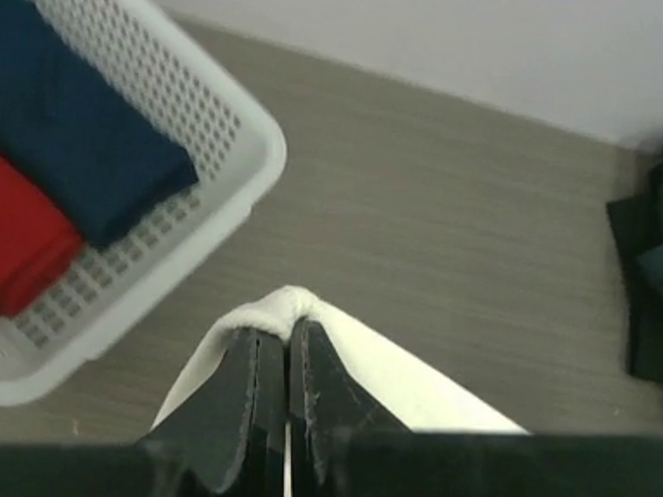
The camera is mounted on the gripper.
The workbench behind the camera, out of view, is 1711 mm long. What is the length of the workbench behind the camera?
1711 mm
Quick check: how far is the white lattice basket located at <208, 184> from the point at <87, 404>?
approximately 191 millimetres
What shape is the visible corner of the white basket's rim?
Rounded
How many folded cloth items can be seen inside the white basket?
Two folded cloth items can be seen in the basket.
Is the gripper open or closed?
The gripper is closed.
